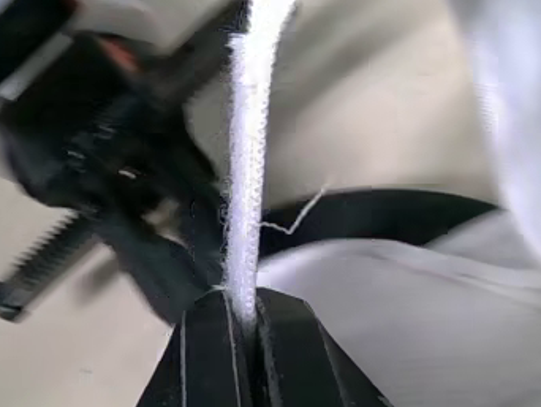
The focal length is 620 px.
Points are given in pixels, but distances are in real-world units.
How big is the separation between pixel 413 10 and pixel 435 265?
9.3 centimetres

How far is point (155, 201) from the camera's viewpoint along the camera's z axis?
154mm

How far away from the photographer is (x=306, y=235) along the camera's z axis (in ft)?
0.61

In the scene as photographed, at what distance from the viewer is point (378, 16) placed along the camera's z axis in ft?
0.71

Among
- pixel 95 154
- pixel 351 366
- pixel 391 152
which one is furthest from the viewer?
pixel 391 152

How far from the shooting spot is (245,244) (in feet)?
0.28

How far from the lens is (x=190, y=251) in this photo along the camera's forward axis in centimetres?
14.8

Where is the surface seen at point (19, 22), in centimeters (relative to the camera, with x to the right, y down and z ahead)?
(-4.5, -3.2, 10.9)

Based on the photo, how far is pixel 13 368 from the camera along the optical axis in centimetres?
20.4

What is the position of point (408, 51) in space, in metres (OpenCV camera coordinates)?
(0.043, -0.047, 0.204)

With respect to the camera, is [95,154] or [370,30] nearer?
[95,154]

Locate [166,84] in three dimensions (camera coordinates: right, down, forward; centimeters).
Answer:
(-2.6, -2.9, 15.6)

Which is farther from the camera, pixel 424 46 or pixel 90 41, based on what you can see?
pixel 424 46

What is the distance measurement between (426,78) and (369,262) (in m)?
0.06

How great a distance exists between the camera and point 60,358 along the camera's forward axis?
197mm

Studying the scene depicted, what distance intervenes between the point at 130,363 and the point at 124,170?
69 millimetres

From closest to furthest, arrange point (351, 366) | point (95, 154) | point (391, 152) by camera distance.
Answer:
point (351, 366), point (95, 154), point (391, 152)

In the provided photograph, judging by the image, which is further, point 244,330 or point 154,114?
point 154,114

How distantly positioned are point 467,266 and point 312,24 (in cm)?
11.2

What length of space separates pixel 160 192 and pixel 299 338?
0.09 meters

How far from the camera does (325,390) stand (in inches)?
2.72

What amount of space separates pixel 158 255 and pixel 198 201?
0.02 m

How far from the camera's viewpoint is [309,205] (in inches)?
7.47
